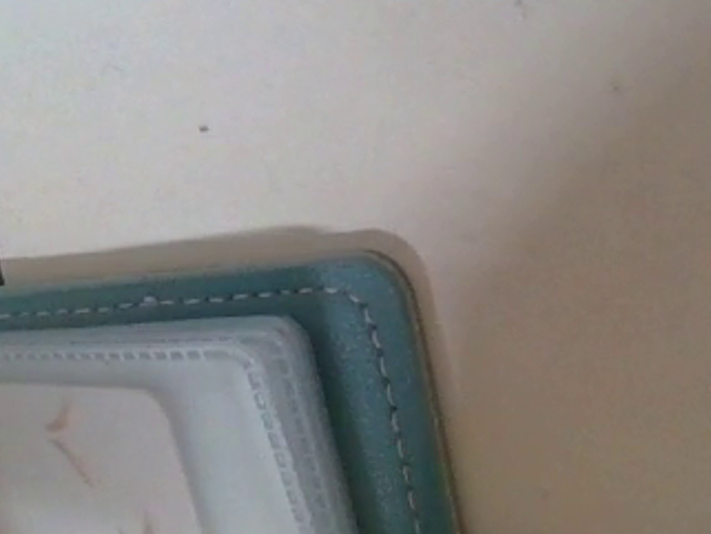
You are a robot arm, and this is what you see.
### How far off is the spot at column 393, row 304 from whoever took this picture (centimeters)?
8.4 centimeters

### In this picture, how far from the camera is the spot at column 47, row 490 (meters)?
0.108 meters

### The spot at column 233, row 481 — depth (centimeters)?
9.4 centimeters

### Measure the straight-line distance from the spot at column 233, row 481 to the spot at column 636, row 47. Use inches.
2.3 inches

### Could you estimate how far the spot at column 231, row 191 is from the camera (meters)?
0.090 meters

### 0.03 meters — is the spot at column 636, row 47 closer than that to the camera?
No

